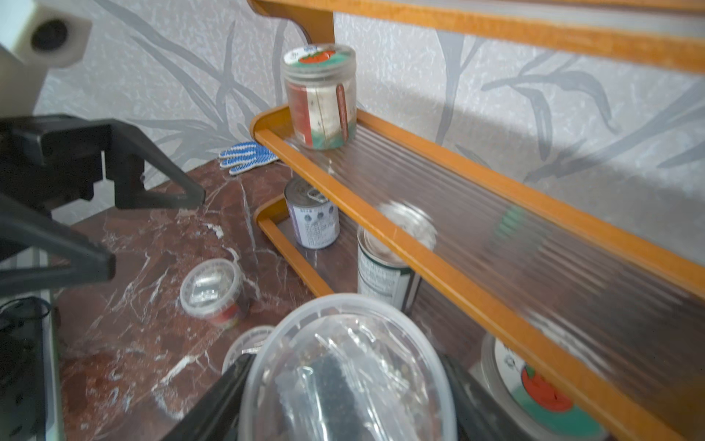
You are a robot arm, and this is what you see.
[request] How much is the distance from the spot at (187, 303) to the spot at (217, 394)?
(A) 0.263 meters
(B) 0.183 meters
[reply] (A)
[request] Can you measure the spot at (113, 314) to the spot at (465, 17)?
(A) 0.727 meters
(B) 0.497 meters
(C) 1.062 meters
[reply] (B)
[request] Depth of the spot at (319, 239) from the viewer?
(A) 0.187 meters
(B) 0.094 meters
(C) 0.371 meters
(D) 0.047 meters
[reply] (C)
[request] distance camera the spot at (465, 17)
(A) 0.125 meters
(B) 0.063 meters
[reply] (A)
